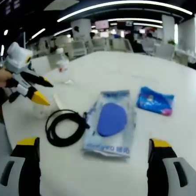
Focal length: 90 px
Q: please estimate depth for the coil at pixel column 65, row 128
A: approximately 237mm
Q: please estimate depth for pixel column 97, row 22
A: approximately 2731mm
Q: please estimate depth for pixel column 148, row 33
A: approximately 3670mm
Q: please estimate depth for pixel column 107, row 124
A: approximately 226mm
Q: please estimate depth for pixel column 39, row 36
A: approximately 3895mm
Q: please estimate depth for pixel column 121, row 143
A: approximately 181mm
